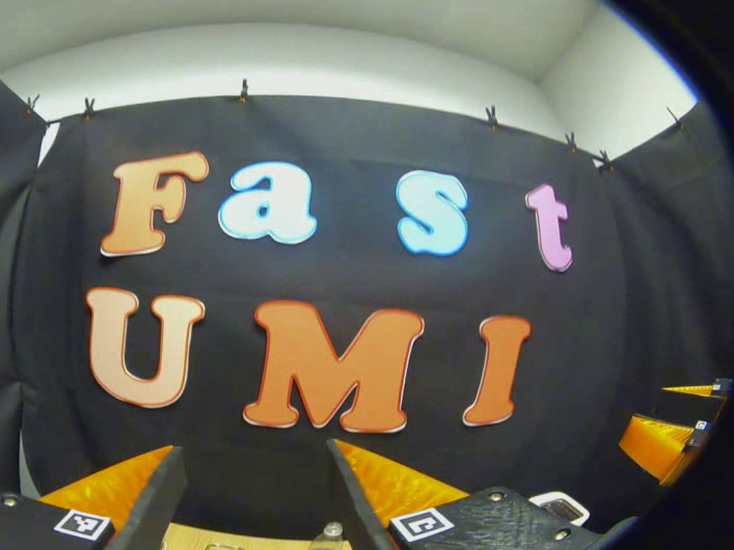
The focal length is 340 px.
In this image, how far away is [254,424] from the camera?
596 millimetres

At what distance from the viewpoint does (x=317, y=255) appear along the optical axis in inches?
25.91

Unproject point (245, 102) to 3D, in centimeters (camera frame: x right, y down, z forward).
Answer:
(-28.2, -53.5, 74.0)

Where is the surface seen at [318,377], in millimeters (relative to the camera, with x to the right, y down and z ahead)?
(-84, 221, 603)

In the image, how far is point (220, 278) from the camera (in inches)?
24.51

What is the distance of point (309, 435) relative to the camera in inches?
23.51

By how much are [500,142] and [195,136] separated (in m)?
0.834

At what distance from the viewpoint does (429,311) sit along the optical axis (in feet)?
2.217

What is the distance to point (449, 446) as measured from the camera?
640mm

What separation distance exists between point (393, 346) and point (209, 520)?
706mm

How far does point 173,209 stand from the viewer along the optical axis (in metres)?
0.634

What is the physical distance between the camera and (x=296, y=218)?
2.172 ft

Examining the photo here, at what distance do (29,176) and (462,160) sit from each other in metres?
1.248

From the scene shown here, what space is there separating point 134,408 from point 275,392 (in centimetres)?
35.6

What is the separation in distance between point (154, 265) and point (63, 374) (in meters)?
0.411

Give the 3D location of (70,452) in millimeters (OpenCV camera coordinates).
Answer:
(-668, 521, 451)

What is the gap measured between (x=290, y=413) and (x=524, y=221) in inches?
28.61

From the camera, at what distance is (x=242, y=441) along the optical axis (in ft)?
1.955
